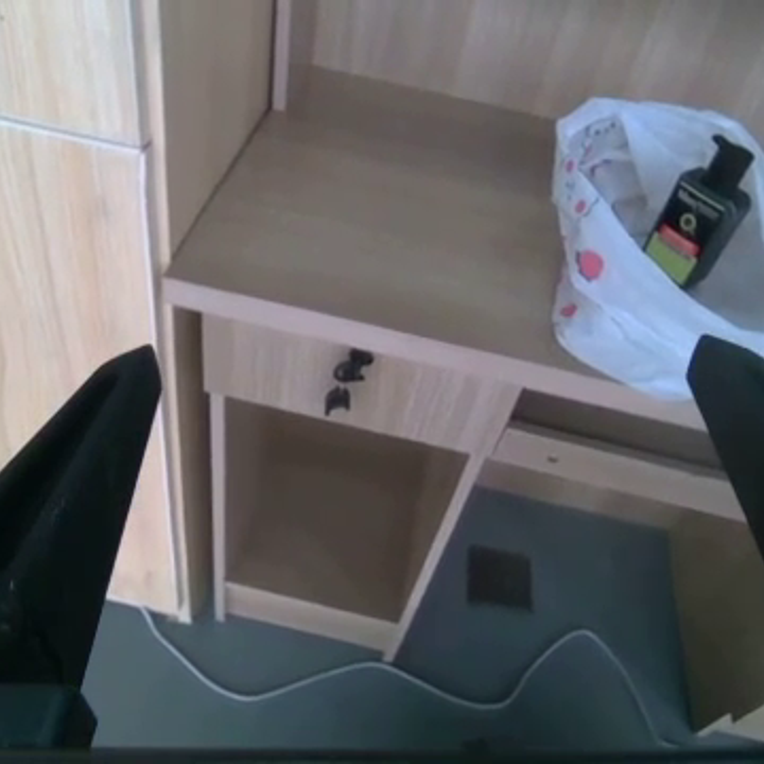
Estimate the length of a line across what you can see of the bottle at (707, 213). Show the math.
Real size ~ 5.7 cm
Endpoints: (673, 192), (734, 230)
Size in the image = sqrt((734 - 673)**2 + (230 - 192)**2) = 72 px
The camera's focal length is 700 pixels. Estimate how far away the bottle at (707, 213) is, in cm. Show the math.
Distance = focal length * real size / size in the image = 700 * 5.7 / 72 = 55.4 cm
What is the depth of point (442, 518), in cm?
72.3
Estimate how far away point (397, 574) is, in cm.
92.8
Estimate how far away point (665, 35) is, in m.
0.70
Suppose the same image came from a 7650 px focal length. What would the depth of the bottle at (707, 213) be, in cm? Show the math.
Distance = focal length * real size / size in the image = 7650 * 5.7 / 72 = 605.6 cm
